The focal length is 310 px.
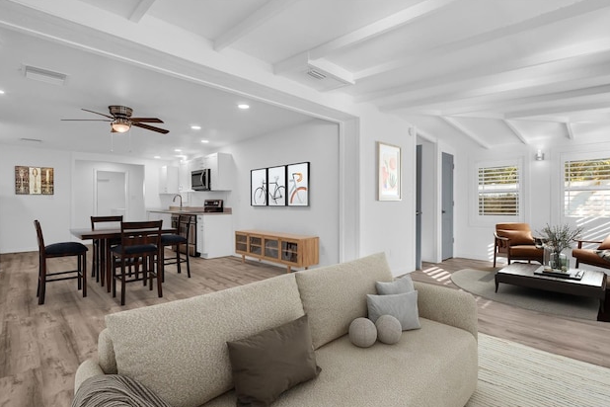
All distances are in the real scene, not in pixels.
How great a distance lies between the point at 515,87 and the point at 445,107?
91cm

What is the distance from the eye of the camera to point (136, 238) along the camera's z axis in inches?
146

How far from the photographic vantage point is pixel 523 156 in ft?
20.4

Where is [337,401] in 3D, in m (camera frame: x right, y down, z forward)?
(0.12, 0.77, 1.22)

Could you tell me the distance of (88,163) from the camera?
867cm

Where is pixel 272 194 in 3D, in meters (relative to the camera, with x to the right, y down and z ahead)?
(-0.59, -0.17, 5.76)

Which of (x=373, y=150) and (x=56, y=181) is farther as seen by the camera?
(x=56, y=181)

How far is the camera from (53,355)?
2.41m

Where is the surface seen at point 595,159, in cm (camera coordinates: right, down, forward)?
(507, -77, 550)

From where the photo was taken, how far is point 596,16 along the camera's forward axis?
2309mm

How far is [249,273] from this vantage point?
5165 mm

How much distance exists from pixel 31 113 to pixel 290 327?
5307mm

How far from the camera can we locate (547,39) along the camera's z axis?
8.64 ft

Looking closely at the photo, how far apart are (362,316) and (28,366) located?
242 cm

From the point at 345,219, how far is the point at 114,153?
694 centimetres

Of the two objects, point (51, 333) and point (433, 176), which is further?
point (433, 176)

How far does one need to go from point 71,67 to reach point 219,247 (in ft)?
14.0

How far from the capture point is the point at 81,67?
2.97 metres

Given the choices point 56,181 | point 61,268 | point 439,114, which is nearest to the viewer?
point 439,114

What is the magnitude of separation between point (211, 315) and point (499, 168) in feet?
22.7

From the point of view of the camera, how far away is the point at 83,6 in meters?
2.09

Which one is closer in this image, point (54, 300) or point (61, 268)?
point (54, 300)

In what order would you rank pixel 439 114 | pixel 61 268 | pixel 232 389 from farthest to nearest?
pixel 61 268
pixel 439 114
pixel 232 389
